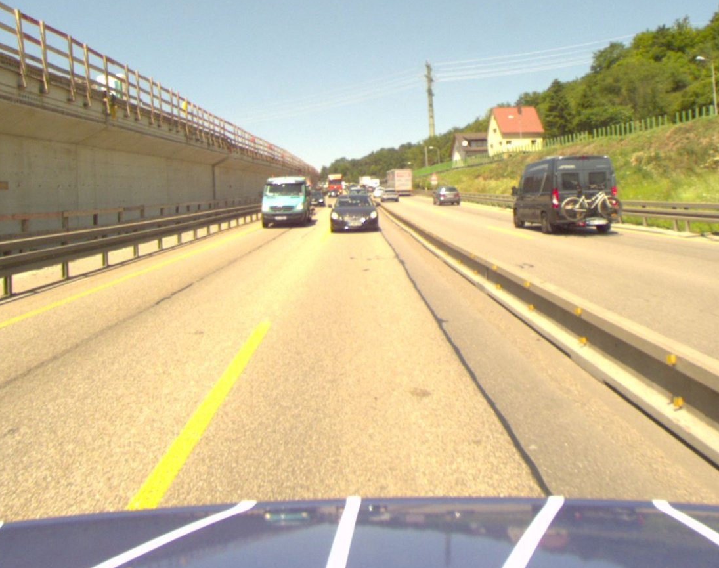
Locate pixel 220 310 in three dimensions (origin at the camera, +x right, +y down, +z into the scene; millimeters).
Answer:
(-2035, 341, 8865)

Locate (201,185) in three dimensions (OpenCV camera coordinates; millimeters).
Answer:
(-9821, -6186, 36432)

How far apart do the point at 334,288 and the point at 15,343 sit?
483 centimetres

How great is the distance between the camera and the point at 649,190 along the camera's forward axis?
36.8m

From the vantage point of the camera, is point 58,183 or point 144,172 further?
point 144,172

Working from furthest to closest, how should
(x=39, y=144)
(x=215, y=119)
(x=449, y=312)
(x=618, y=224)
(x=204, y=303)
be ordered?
(x=215, y=119) → (x=39, y=144) → (x=618, y=224) → (x=204, y=303) → (x=449, y=312)

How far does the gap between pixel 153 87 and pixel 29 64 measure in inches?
371

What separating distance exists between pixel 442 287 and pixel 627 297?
283cm

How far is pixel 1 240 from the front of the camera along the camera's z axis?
13.5m

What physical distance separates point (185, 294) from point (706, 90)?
65.3m

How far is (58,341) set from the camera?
724cm

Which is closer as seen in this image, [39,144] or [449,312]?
[449,312]

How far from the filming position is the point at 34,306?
31.6ft

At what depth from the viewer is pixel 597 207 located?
16.6 m

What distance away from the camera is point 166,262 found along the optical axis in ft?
50.1

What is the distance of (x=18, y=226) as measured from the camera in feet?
55.2

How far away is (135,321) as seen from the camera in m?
8.18

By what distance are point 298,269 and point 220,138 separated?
86.5 feet

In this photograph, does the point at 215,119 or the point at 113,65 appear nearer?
the point at 113,65

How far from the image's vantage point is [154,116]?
24.3 meters

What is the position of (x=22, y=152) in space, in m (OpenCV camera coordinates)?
(-9.81, -3.86, 16.92)

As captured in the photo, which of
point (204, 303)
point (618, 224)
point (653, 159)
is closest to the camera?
point (204, 303)

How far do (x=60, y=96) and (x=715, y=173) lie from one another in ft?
114
